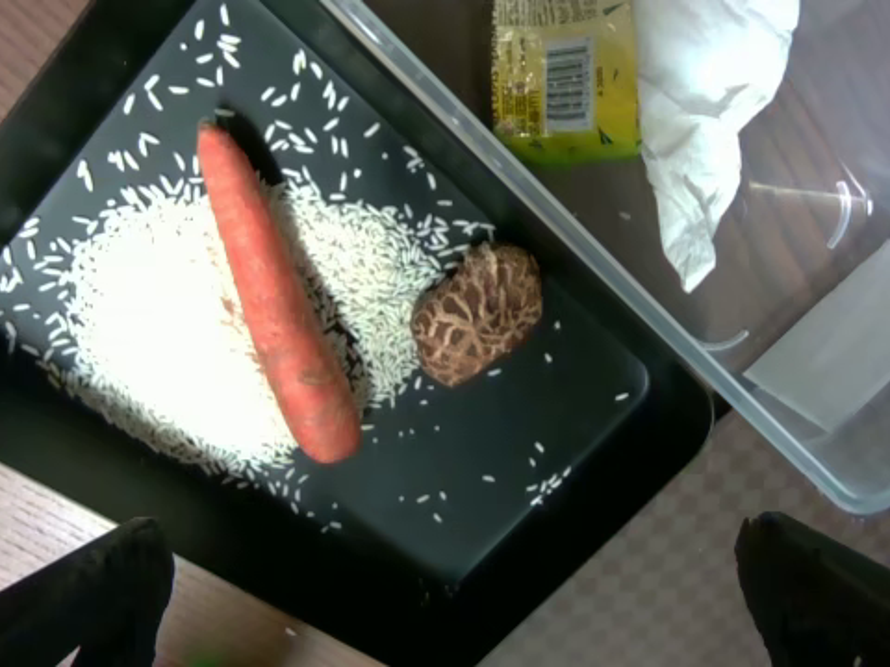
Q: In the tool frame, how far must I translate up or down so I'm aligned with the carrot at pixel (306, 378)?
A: In the tool frame, the vertical correction needed to align with the carrot at pixel (306, 378) is 1.7 inches down.
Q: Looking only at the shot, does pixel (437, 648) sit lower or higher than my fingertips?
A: Pixel (437, 648) is lower in the shot.
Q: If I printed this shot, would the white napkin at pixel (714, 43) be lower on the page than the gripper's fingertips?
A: No.
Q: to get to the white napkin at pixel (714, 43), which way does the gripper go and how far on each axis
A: 3.7 inches right, 2.8 inches up and 6.8 inches forward from the fingertips.
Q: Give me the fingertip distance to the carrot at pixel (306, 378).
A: It measures 5.7 inches.
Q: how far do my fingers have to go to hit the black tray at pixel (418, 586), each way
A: About 0.8 inches left, 7.1 inches down and 5.9 inches forward.
